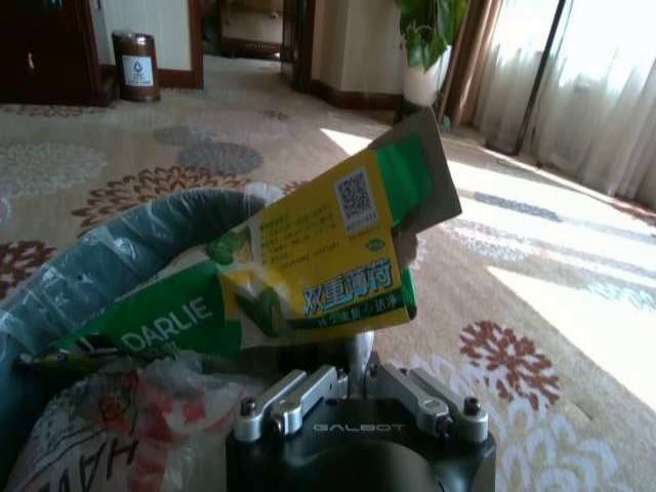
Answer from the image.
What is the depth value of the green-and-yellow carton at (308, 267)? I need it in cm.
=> 15.4
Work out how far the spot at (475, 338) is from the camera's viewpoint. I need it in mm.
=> 797
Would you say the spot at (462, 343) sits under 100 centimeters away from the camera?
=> Yes
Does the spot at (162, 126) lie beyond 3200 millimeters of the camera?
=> No
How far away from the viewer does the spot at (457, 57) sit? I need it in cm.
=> 257.1
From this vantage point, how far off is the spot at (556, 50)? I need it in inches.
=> 82.1
